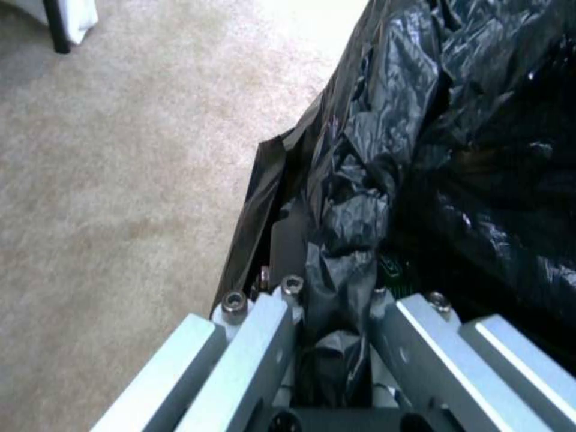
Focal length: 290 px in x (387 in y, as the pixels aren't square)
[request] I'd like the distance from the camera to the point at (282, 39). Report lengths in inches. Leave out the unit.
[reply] 33.0
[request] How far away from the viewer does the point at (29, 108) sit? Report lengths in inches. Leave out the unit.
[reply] 19.1
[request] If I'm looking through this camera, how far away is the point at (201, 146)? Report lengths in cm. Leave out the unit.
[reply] 56.3
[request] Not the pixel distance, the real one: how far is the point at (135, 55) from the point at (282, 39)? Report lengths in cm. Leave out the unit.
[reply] 40.0
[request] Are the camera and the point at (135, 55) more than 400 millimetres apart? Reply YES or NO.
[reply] YES
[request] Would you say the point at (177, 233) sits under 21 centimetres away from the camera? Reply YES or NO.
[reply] NO
